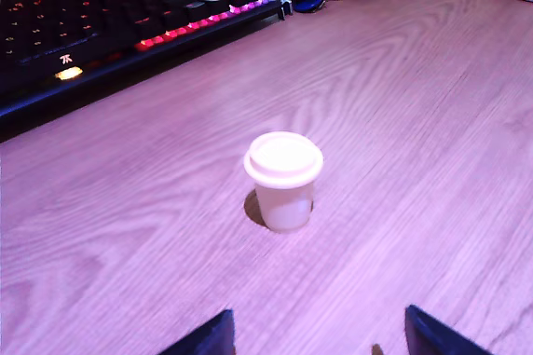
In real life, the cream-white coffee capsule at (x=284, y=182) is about 48 millimeters long.
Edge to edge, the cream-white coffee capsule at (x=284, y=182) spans 31 millimeters.
